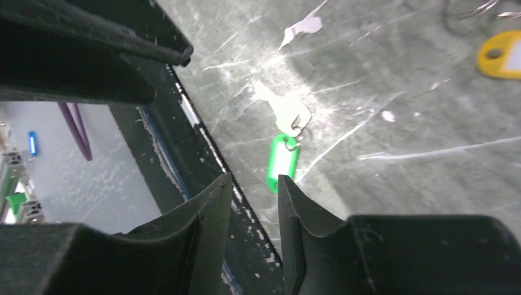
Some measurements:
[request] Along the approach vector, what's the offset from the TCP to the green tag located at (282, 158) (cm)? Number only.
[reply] 4.3
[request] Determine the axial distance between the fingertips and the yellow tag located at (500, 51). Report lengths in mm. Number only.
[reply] 33
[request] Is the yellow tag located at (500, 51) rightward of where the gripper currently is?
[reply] Yes
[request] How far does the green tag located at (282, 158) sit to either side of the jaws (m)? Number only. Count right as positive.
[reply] 0.019
